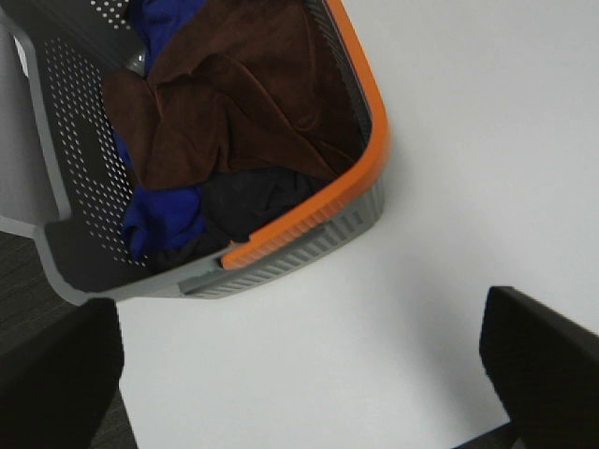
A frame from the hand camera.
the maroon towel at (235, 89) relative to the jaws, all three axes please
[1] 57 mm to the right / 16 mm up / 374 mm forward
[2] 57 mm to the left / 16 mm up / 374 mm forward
[2] 57 mm to the left / 16 mm up / 374 mm forward
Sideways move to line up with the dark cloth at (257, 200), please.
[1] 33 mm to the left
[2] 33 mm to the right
[1] 33 mm to the left
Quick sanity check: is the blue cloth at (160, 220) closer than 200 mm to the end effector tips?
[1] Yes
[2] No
[2] No
